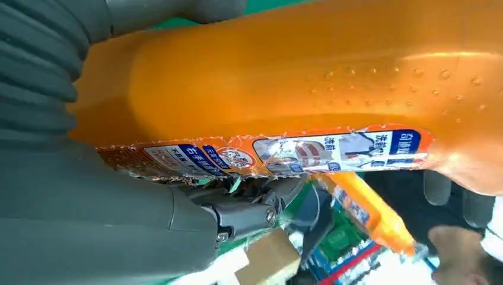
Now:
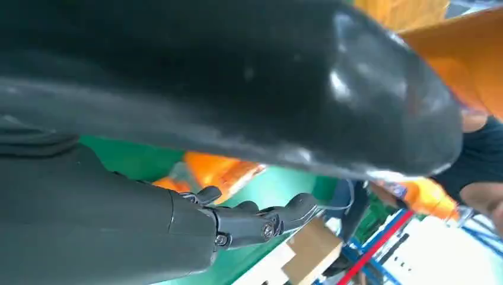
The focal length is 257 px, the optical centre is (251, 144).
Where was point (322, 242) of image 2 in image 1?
[279, 254]
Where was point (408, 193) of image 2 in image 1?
[369, 220]
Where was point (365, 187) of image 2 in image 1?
[332, 207]
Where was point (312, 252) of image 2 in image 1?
[268, 262]
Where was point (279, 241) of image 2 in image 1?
[235, 245]
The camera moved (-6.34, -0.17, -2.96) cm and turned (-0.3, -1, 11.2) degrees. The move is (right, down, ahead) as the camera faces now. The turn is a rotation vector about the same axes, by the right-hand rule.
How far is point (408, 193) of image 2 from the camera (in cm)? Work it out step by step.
In image 1: (369, 220)
Lens distortion: small
With the camera's turn undone = (369, 220) rotated by (0.3, 1, -11.2) degrees = (387, 194)
Disparity in x = 387 - 408 = -21 px
Pixels from centre = 387 - 251 = 136 px
Depth = (focal length × move right - pixels from centre × move ahead) / disparity = (257 × (-6.34) - 136 × (-2.96)) / (-21) = (-1629.38 - (-402.56)) / (-21) = -1226.82 / (-21) = 58.4 cm
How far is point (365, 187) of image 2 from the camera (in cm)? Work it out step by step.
In image 1: (332, 207)
Lens distortion: small
With the camera's turn undone = (332, 207) rotated by (0.3, 1, -11.2) degrees = (347, 189)
Disparity in x = 347 - 365 = -18 px
Pixels from centre = 347 - 251 = 96 px
Depth = (focal length × move right - pixels from centre × move ahead) / disparity = (257 × (-6.34) - 96 × (-2.96)) / (-18) = (-1629.38 - (-284.16)) / (-18) = -1345.22 / (-18) = 74.7 cm
